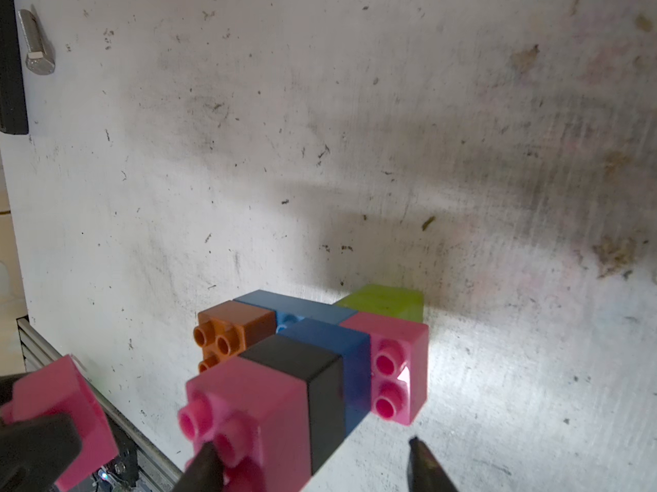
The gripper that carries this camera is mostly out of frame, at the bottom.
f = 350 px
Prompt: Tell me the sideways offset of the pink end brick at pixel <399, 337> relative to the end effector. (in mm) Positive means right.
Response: 31

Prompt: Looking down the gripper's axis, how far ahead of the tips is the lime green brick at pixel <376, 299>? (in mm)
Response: 86

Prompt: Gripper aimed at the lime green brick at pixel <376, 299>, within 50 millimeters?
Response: yep

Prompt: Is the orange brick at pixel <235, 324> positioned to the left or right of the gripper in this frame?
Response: left

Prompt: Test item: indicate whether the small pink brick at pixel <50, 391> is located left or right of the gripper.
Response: left

